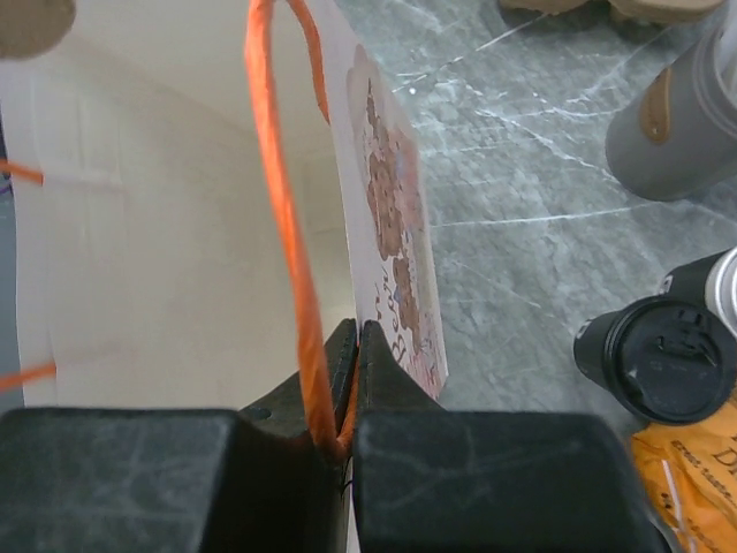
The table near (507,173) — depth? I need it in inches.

about 17.4 inches

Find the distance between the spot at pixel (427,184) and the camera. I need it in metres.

about 0.445 metres

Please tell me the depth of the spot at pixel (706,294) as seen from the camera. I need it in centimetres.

about 33.0 centimetres

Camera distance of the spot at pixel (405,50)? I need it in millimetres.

about 458 millimetres

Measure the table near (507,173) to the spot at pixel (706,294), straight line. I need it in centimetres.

about 19.6 centimetres

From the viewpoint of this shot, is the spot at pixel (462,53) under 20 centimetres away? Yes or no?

no

